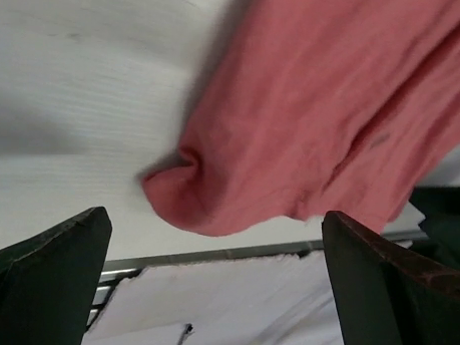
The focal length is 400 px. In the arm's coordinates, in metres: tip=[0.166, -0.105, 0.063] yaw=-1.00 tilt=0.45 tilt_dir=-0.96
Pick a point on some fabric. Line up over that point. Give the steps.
Fabric: pixel (381, 42)
Going straight down, the gripper lands at: (168, 134)
Gap right in the image ~ 0.109 m
Gap up in the image ~ 0.022 m
Image right, in the arm's axes = (cos(yaw), sin(yaw)) = (cos(-1.00), sin(-1.00)) = (0.540, -0.841)
Image up, in the arm's axes = (-sin(yaw), cos(yaw)) = (0.841, 0.540)
Move = gap right * image right + gap up * image up = 0.109 * (0.540, -0.841) + 0.022 * (0.841, 0.540) = (0.077, -0.080) m
Goal = tip + move = (0.166, -0.105) + (0.077, -0.080) = (0.243, -0.185) m
Distance to move = sqrt(0.077**2 + (-0.080)**2) = 0.111 m
Lined up to begin with (within 0.02 m)? 0.111 >= 0.02, so no
